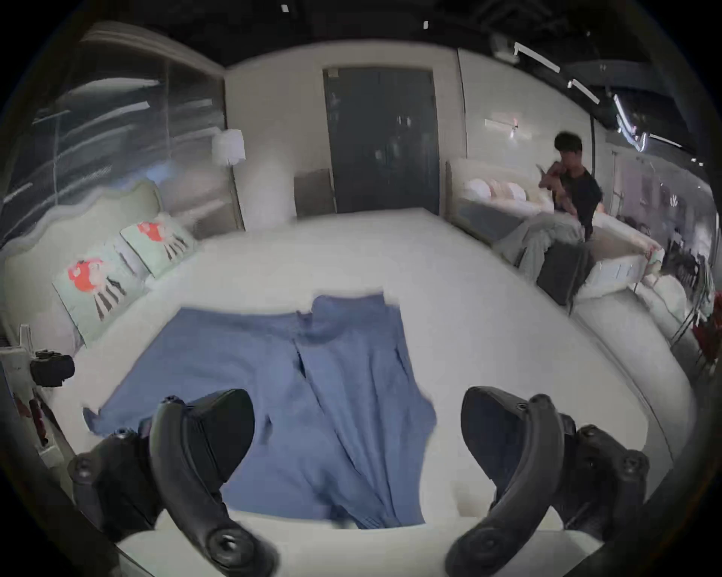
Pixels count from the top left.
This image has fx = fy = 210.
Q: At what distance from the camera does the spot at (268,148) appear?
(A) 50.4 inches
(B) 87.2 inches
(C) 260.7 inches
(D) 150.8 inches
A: (B)
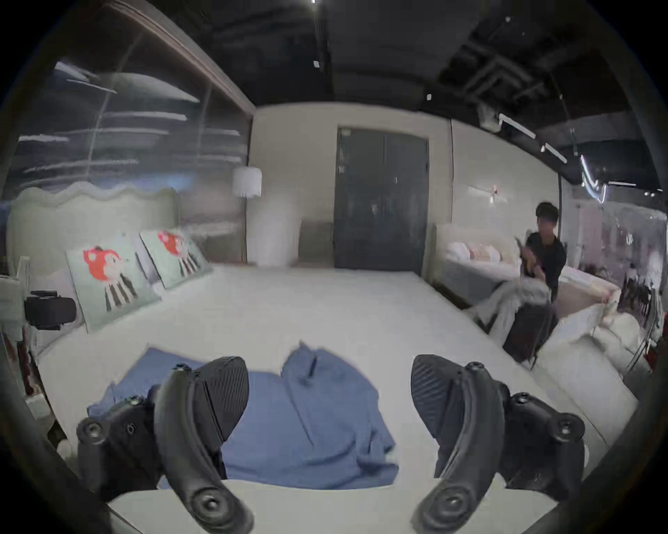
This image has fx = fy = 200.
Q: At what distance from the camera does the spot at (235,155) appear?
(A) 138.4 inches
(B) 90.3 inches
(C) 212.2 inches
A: (B)
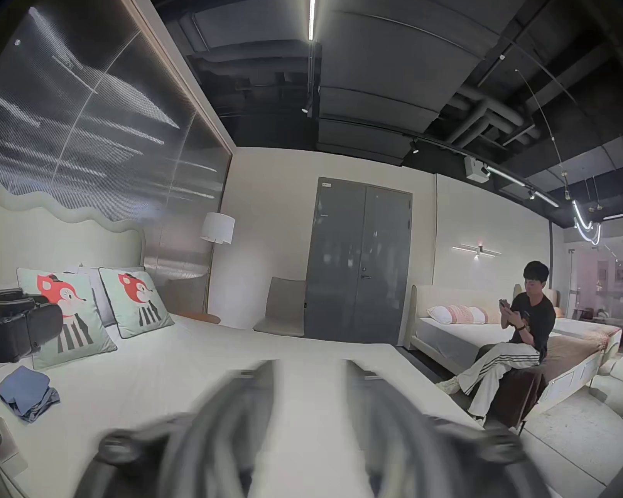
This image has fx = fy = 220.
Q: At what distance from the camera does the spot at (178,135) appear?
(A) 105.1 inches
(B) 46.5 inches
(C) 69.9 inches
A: (C)
